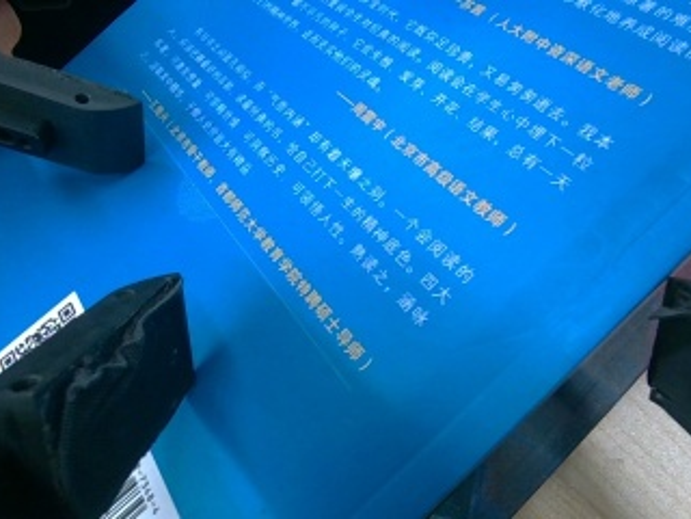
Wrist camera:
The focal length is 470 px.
Which is at a greater distance from the camera, the spot at pixel (160, 184) or the spot at pixel (506, 370)?
A: the spot at pixel (160, 184)
B: the spot at pixel (506, 370)

A: the spot at pixel (160, 184)

Next: the spot at pixel (435, 325) or the spot at pixel (201, 126), which is closer to the camera?
A: the spot at pixel (435, 325)
B: the spot at pixel (201, 126)

A: the spot at pixel (435, 325)

Looking at this photo, what's the depth of the spot at pixel (171, 286)?
A: 79 mm
B: 18 mm
C: 164 mm
D: 38 mm

A: 79 mm

Where along the depth axis is the spot at pixel (499, 340), counting from the camera?
A: 254 mm
B: 141 mm
C: 78 mm

C: 78 mm

Estimate depth: the spot at pixel (502, 137).
A: 163 mm
B: 92 mm

B: 92 mm

